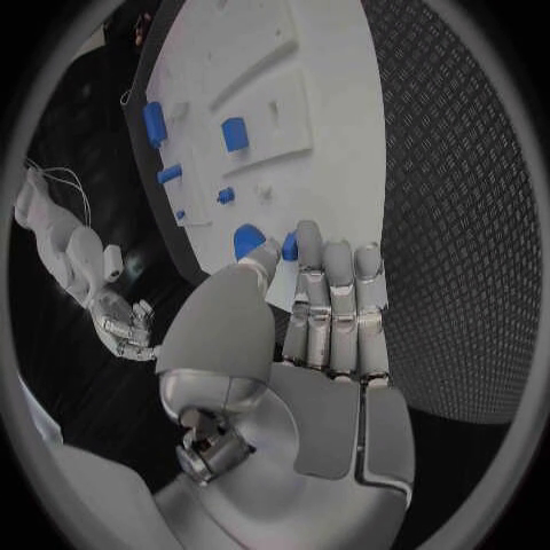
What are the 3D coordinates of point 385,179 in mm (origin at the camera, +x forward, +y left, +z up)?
(84, -74, 52)

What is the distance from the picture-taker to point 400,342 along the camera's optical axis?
133 millimetres

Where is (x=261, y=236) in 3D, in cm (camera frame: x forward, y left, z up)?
(17.0, 1.7, 3.4)

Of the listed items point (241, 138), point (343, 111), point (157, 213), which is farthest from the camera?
point (157, 213)

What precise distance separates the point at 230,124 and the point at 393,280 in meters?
0.173

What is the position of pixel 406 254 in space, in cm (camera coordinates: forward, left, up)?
(9.8, -10.2, 1.3)

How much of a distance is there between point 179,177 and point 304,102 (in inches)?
8.88

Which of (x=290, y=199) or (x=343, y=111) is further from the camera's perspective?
(x=290, y=199)

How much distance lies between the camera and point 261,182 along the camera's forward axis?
5.42 inches

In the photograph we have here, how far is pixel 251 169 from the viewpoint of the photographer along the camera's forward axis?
140mm

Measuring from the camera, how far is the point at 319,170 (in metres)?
0.106

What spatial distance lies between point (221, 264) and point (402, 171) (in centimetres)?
28.4

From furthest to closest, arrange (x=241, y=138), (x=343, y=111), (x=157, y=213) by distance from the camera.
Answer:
(x=157, y=213) → (x=241, y=138) → (x=343, y=111)

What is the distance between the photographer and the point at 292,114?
88 mm

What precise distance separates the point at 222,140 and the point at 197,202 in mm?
105

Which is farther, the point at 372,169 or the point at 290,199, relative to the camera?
the point at 290,199

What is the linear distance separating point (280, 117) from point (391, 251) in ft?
0.394

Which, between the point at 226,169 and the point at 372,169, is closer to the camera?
the point at 372,169

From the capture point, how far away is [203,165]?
0.577 feet

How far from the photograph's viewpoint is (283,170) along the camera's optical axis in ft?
0.403

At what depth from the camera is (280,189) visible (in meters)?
0.135

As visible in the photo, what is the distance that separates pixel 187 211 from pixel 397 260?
1.017 ft

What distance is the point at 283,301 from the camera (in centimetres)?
21.7
